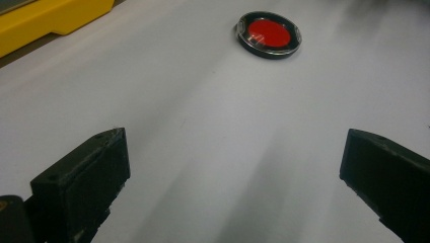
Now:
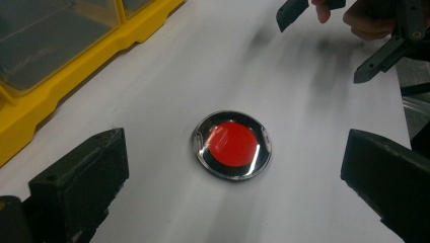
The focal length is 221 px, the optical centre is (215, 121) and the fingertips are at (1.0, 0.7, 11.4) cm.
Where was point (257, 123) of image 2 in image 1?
[290, 23]
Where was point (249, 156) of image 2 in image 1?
[282, 42]
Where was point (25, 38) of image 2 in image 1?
out of view
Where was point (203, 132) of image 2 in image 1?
[245, 21]
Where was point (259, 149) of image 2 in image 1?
[291, 38]
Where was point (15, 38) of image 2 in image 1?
out of view
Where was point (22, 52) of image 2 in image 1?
out of view
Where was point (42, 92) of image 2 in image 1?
out of view
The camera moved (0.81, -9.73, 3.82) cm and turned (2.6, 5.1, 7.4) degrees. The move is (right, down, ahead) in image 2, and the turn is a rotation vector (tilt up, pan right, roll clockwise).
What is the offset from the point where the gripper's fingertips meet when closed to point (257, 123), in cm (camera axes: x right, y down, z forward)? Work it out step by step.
Same point in image 1: (290, 23)
Lens distortion: small
Corrected for the turn = (290, 23) rotated by (-2.6, -5.1, -7.4) degrees = (256, 30)
Shift in y = 30 − 123 = -93 px
Pixels from centre = 30 − 121 = -91 px
Depth = (focal length × move down − pixels from centre × move ahead) ÷ shift = (221 × (-9.73) − (-91) × 3.82) ÷ (-93) = (-2150.33 − (-347.62)) ÷ (-93) = -1802.71 ÷ (-93) = 19.4 cm
Right of the camera = (x − centre x) × depth ÷ focal length = (257 − 215) × 19.4 ÷ 221 = 3.7 cm
Down from the camera = (y − centre y) × depth ÷ focal length = (123 − 121) × 19.4 ÷ 221 = 0.2 cm
Offset = (right, down, depth) − fingertips = (3.7, 0.2, 19.4) − (1.0, 0.7, 11.4) = (2.7, -0.5, 8.0) cm
Would the fingertips close on that exact spot? no
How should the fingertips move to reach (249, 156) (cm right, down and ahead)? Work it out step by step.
Same point in image 1: (282, 42)
Lens distortion: small
Corrected for the turn = (282, 42) rotated by (-2.6, -5.1, -7.4) degrees = (251, 48)
Shift in y = 48 − 156 = -108 px
Pixels from centre = 48 − 121 = -73 px
Depth = (focal length × move down − pixels from centre × move ahead) ÷ shift = (221 × (-9.73) − (-73) × 3.82) ÷ (-108) = (-2150.33 − (-278.86)) ÷ (-108) = -1871.47 ÷ (-108) = 17.3 cm
Right of the camera = (x − centre x) × depth ÷ focal length = (249 − 215) × 17.3 ÷ 221 = 2.7 cm
Down from the camera = (y − centre y) × depth ÷ focal length = (156 − 121) × 17.3 ÷ 221 = 2.7 cm
Offset = (right, down, depth) − fingertips = (2.7, 2.7, 17.3) − (1.0, 0.7, 11.4) = (1.7, 2.0, 5.9) cm
Would the fingertips close on that exact spot? no
